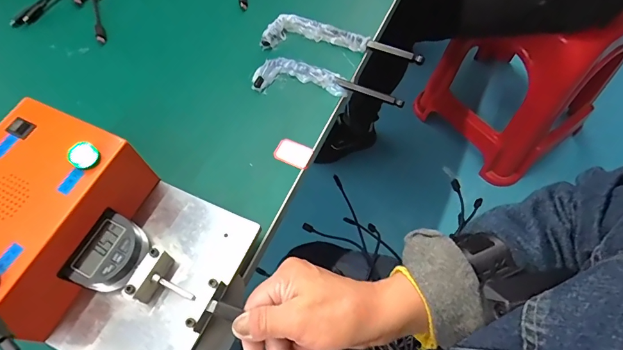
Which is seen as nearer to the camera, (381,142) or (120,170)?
(120,170)

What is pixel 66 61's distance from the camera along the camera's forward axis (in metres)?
0.458

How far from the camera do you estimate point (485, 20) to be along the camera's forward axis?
87.4 cm

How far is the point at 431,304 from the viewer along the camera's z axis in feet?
0.877

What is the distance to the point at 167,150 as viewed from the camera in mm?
419

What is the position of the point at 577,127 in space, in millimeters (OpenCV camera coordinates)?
(810, -146, 1187)

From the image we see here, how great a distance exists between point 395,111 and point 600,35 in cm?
56.4

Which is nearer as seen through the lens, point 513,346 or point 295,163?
point 513,346

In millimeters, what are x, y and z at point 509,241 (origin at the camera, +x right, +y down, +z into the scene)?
(149, 50, 293)

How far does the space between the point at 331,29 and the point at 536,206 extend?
283mm

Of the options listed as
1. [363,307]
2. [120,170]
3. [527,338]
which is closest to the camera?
[527,338]

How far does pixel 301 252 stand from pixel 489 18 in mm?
681

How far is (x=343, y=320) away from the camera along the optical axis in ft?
0.849

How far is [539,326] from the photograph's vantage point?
20.5 centimetres

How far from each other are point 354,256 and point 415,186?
0.826 m

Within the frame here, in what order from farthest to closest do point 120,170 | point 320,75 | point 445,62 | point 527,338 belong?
point 445,62
point 320,75
point 120,170
point 527,338

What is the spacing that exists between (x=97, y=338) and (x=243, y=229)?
13.4 centimetres

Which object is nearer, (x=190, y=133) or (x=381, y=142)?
(x=190, y=133)

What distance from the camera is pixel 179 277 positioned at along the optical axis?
311 mm

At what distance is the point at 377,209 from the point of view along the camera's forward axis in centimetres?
127.8

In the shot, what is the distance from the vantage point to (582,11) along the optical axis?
28.09 inches

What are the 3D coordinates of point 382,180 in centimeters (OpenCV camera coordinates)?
(23.2, 1.8, 127.5)

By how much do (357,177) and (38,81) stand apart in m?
0.946
